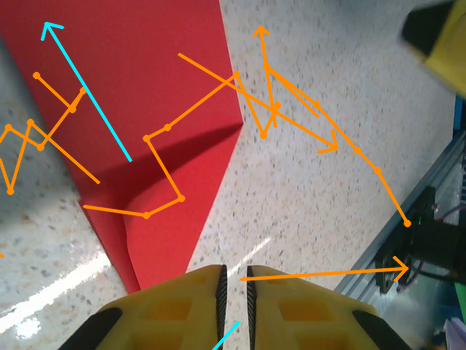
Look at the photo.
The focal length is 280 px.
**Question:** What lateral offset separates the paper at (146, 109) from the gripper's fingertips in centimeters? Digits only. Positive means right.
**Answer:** -4.4

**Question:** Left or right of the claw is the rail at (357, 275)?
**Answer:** right

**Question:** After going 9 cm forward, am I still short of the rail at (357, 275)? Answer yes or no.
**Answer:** yes

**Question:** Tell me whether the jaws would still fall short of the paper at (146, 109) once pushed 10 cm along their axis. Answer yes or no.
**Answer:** no

